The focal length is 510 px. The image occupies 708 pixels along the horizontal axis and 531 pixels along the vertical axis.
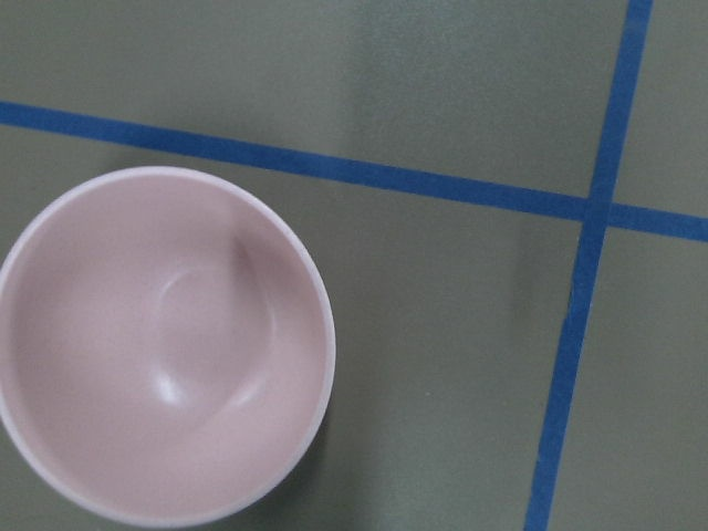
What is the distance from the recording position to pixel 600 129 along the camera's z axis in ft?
0.725

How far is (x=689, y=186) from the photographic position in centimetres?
22.0

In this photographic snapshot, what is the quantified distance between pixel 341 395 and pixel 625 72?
189 millimetres

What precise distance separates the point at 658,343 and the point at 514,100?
0.125m

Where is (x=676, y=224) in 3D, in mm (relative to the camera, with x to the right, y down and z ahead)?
(140, -17, 221)

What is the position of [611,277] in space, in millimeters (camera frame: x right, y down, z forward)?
(113, 6, 224)

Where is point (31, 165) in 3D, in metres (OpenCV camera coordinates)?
(-0.149, -0.046, 0.235)

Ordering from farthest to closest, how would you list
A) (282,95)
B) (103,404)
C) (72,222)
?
(282,95) > (103,404) > (72,222)

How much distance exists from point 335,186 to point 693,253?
6.26 inches

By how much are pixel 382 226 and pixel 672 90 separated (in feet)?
0.450

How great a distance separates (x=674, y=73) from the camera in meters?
0.218

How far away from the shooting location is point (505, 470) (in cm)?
23.2

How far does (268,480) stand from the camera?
0.174m

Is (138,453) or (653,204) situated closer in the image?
(138,453)

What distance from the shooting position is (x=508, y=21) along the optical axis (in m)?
0.220

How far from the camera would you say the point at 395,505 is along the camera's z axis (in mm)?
236

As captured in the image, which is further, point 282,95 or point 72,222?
point 282,95

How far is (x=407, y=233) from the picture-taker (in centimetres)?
22.8

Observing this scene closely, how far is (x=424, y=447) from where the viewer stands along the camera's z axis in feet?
0.766

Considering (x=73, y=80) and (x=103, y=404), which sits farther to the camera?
(x=73, y=80)

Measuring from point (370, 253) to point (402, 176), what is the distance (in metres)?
0.037

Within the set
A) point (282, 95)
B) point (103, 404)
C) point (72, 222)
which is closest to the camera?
point (72, 222)

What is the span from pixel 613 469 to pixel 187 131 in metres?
0.245
